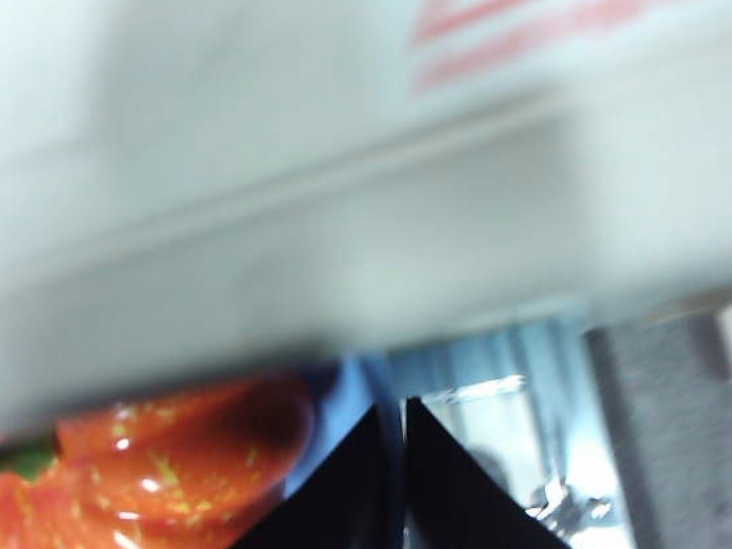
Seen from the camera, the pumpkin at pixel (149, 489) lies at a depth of 111 mm.
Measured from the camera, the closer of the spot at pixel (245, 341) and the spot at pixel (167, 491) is the spot at pixel (167, 491).
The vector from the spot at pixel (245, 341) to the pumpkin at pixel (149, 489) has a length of 46 mm.
